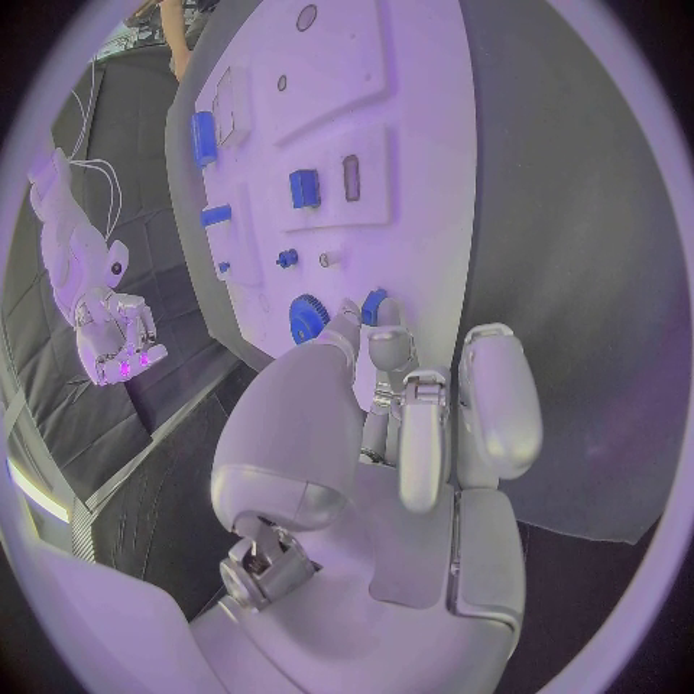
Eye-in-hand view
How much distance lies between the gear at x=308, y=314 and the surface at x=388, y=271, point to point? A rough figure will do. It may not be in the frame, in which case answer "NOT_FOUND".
9 centimeters

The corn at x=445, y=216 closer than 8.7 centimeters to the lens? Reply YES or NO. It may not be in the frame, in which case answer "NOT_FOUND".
NOT_FOUND

